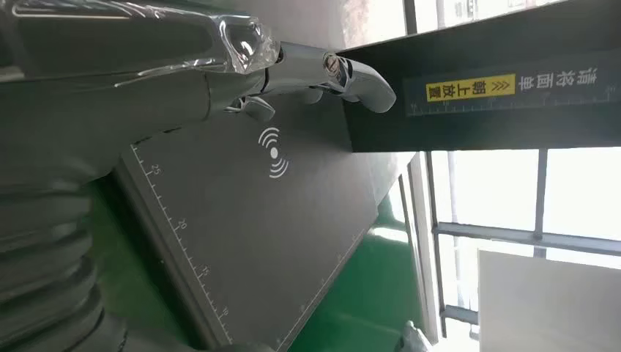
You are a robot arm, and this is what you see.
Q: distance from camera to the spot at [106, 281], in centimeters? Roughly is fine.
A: Its depth is about 20 centimeters.
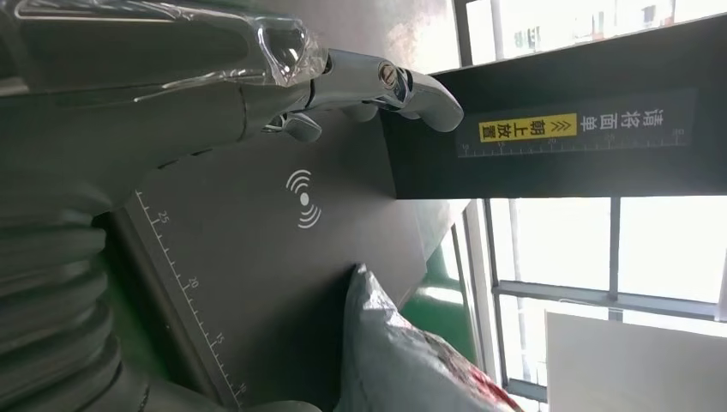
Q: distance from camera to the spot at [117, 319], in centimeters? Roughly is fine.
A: Its depth is about 21 centimeters.
